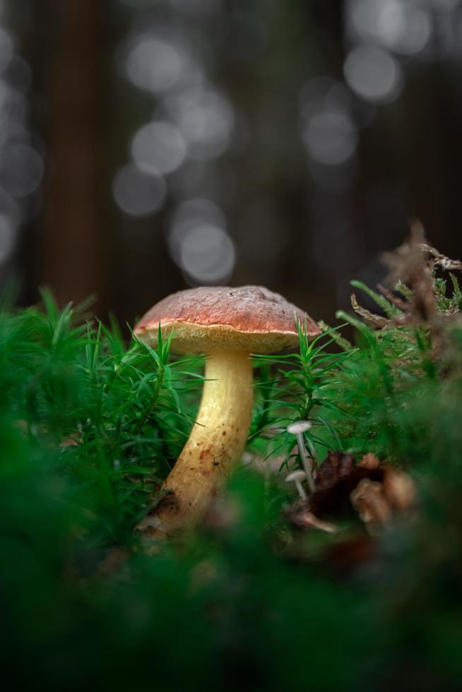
### real length of the boletus mushroom at (223,383)? Tell me briefly.
Looks like 3.7 inches.

### Find the true width of the curved mushroom stalk. Tell me briefly.
roughly 0.8 inches

### Give an estimate of the overall length of the curved mushroom stalk. Tell me briefly.
Roughly 3.0 inches at its longest.

### Okay, and how long is the reddish brown mushroom cap? Answer in a sentence.
I'd guess 2.6 inches.

### How long would the small white mushroom at (302,448) be if I held it up to a ruler? Answer in a sentence.
I make the small white mushroom at (302,448) about 1.0 inches.

